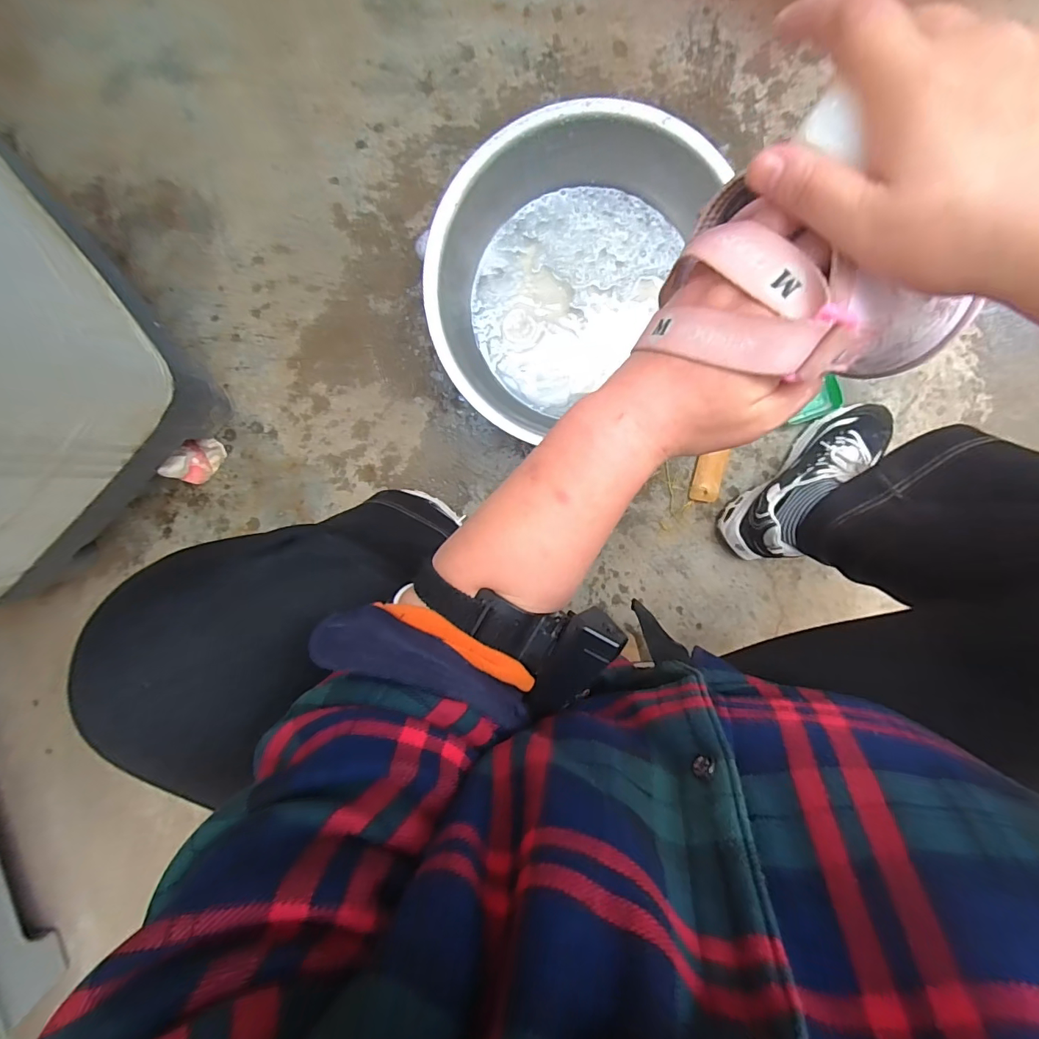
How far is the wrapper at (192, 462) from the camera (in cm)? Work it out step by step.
Edge pixels: (157, 472), (227, 451)
True size ≈ 10.3 cm
Size in the image = √((227 - 157)² + (472 - 451)²) = 73 px
Focal length ≈ 470 px
Distance = focal length × true size / size in the image = 470 × 10.3 / 73 = 66.3 cm
